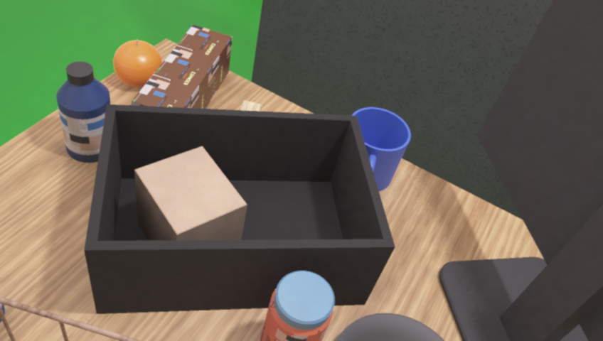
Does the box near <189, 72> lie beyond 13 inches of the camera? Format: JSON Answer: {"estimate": true}
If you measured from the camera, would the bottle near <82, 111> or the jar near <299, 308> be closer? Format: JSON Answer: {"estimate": "jar"}
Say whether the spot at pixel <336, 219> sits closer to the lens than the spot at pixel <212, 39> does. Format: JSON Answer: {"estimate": true}
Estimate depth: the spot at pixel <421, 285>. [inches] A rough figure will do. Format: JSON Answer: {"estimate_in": 27}
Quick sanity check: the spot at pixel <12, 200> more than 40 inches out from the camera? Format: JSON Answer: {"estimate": false}
